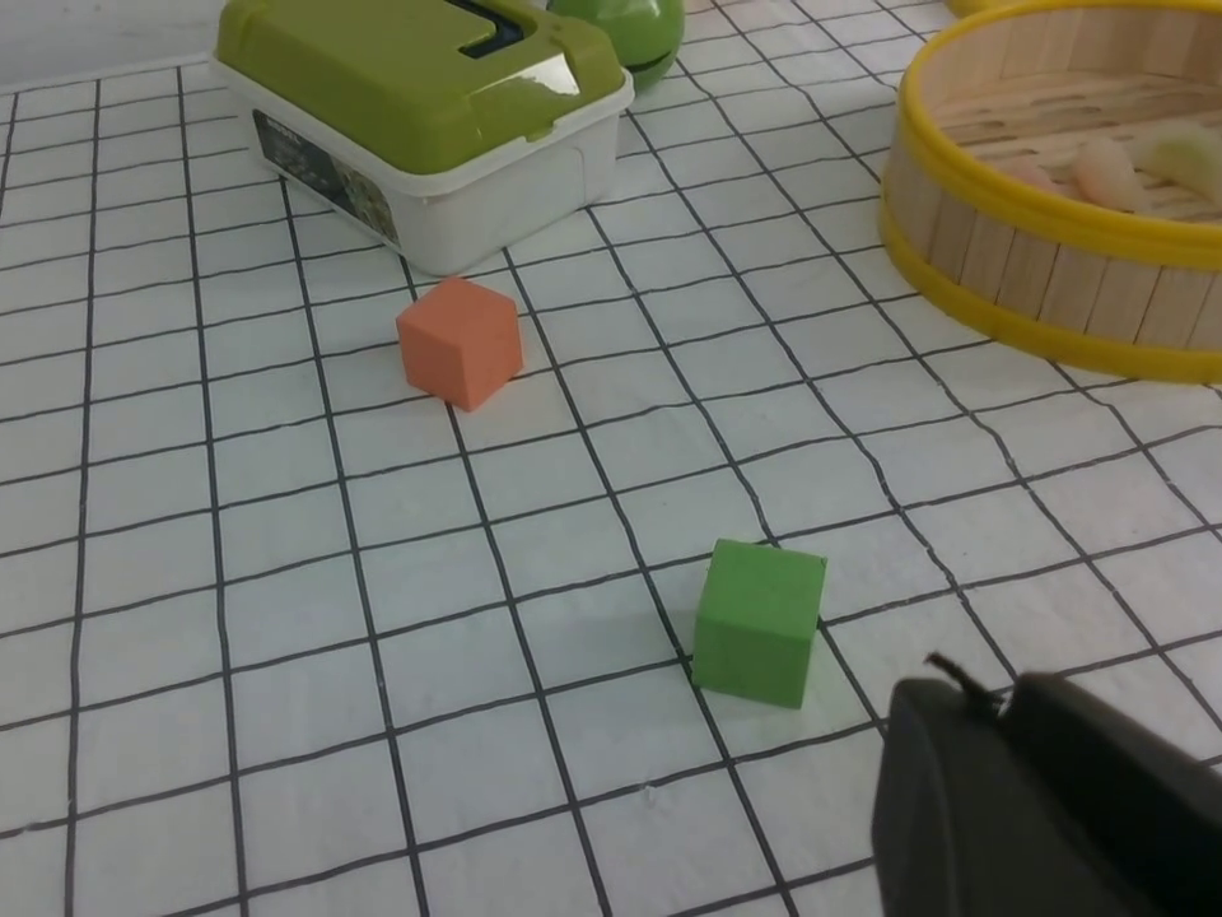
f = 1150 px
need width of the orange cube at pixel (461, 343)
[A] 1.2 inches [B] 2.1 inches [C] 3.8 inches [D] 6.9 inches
B
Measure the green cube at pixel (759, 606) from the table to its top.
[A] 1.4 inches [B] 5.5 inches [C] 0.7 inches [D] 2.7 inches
A
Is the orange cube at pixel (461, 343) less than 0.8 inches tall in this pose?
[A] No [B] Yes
A
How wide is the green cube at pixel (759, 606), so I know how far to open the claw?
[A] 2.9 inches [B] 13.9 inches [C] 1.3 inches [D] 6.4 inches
C
